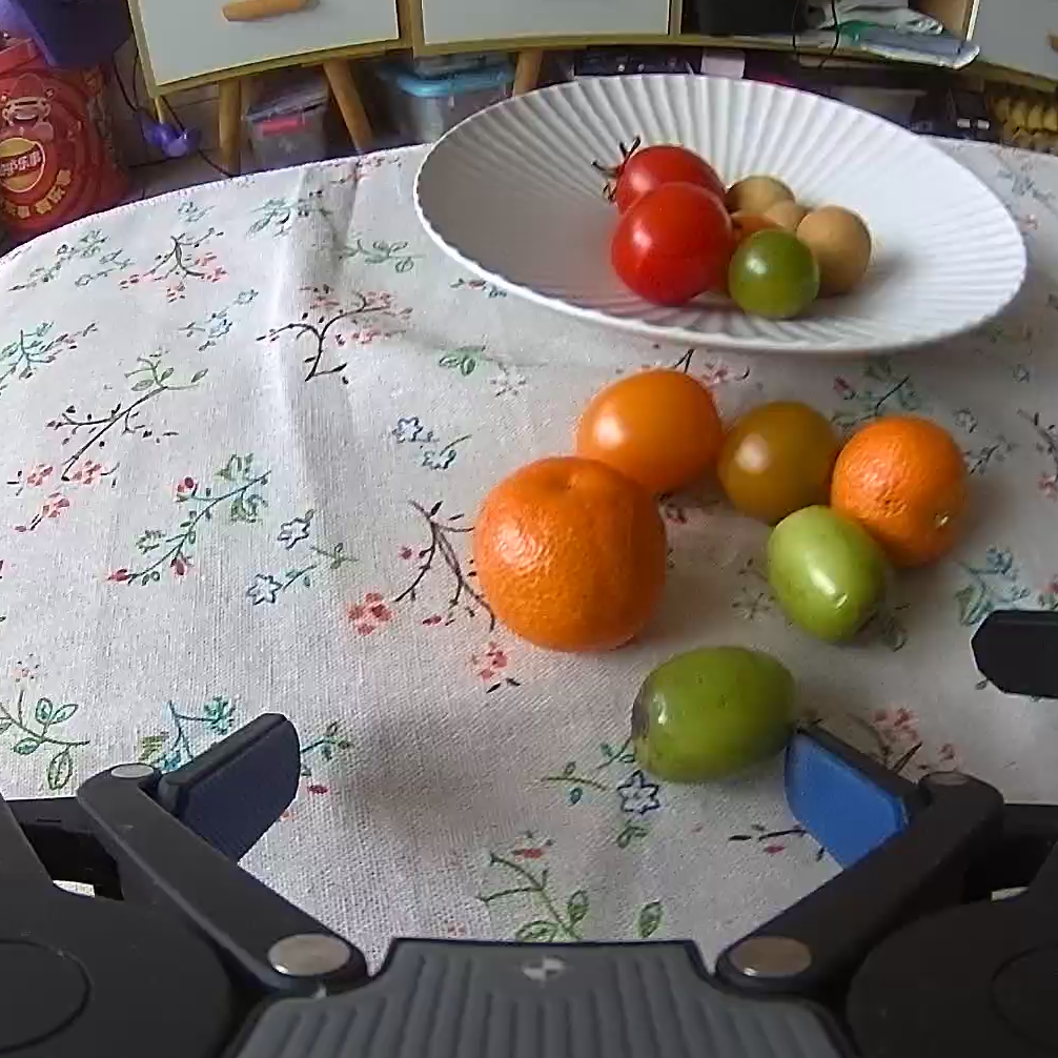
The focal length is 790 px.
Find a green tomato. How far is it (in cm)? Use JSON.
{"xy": [709, 712], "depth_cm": 14.2}
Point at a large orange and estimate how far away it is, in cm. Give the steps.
Location: (568, 542)
Edge pixels: (473, 554), (666, 554)
Span in pixels = 666 − 473 = 193 px
Physical span ≈ 4.0 cm
Distance = focal length × physical span / span in pixels = 790 × 4.0 / 193 = 16.4 cm
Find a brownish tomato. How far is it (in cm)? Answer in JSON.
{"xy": [778, 451], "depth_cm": 18.7}
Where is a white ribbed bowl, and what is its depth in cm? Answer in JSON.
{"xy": [510, 190], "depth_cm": 26.4}
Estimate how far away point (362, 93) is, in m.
1.038
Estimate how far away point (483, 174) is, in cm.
26.2
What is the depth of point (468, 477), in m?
0.212
